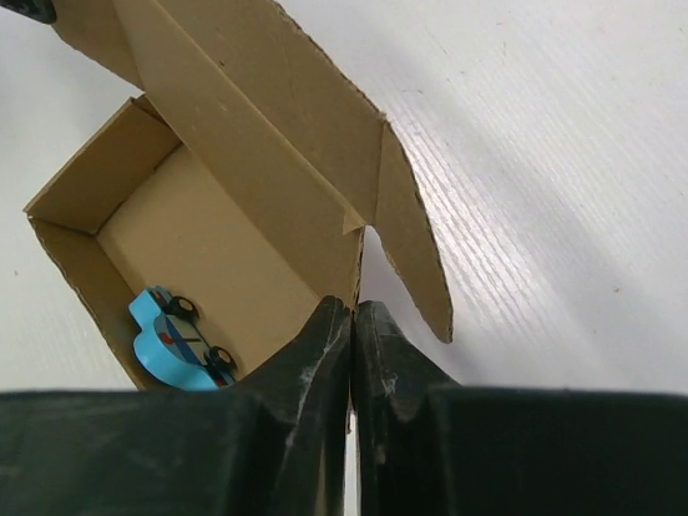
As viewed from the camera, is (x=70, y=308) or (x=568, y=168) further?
(x=70, y=308)

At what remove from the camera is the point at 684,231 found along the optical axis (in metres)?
0.23

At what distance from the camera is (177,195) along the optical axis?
0.30 meters

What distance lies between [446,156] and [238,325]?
0.491ft

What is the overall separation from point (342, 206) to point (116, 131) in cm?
18.6

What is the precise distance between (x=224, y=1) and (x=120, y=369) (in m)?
0.24

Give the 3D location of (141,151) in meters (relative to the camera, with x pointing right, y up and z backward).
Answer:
(-0.120, 0.064, -0.293)

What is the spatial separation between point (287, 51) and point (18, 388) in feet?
1.00

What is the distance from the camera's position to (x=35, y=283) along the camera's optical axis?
0.33 m

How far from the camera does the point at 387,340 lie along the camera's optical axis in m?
0.10

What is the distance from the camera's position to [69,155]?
340mm

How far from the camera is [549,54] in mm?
258

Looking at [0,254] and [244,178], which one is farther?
[0,254]

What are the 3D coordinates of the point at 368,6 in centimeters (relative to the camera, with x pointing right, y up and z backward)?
(1.5, 15.3, -29.3)

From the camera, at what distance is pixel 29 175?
34.7 centimetres

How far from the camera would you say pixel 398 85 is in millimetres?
280

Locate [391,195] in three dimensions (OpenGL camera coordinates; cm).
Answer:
(1.3, 1.7, -13.1)

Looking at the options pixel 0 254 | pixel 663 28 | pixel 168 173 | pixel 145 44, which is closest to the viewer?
pixel 145 44

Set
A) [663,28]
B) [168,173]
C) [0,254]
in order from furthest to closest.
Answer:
[0,254], [168,173], [663,28]

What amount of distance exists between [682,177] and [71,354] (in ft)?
1.18

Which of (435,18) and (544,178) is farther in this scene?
(435,18)

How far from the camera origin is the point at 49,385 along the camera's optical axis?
314 millimetres

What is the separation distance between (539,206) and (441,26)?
0.12 metres
